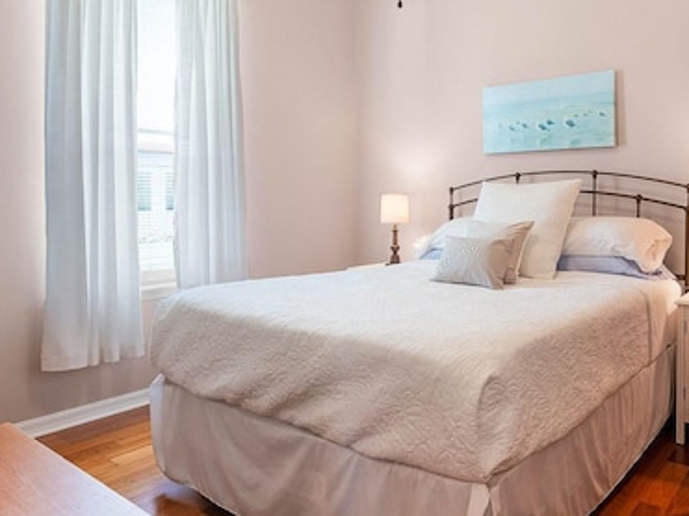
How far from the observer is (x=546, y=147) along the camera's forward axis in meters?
3.28

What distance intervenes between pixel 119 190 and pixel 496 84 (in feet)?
7.50

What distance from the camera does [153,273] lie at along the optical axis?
3.44 m

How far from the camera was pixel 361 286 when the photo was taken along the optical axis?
2404 millimetres

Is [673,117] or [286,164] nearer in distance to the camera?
[673,117]

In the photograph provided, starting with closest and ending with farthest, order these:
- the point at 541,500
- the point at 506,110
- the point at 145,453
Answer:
the point at 541,500, the point at 145,453, the point at 506,110

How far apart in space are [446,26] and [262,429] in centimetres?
296

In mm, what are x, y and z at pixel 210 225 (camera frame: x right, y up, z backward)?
(-762, 202, -3463)

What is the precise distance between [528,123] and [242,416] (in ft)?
7.85

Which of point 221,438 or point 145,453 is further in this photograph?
point 145,453

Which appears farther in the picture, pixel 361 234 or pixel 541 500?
pixel 361 234

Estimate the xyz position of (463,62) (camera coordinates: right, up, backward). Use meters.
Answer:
(0.80, 1.32, -3.67)

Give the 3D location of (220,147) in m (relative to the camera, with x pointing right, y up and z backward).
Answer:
(-0.72, 0.66, -3.46)

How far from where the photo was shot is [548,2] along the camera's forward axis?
3221 millimetres

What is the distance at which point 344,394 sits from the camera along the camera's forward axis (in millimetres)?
1632

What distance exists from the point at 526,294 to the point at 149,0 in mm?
2649

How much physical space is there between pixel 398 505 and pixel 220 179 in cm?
240

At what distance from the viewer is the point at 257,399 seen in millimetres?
1890

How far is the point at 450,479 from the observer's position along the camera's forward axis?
56.1 inches

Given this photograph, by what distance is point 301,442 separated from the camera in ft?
5.90

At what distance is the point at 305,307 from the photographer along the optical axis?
201 cm

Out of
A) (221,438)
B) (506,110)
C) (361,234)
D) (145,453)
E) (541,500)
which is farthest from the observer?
(361,234)

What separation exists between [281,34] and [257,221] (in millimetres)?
1290
